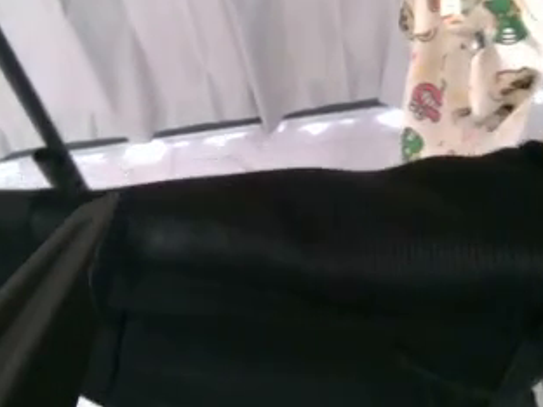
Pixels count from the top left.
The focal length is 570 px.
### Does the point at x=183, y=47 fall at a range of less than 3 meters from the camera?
yes

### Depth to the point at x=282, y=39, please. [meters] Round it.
Depth: 1.6 meters.

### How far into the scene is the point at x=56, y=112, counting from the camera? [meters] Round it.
Looks like 1.7 meters.

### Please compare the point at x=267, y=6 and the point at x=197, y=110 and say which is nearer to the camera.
I'd say the point at x=267, y=6.

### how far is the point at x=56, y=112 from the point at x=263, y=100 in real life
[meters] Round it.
roughly 0.6 meters

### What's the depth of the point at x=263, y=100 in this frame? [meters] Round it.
Looks like 1.7 meters.

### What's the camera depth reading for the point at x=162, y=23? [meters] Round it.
I'd say 1.5 meters.

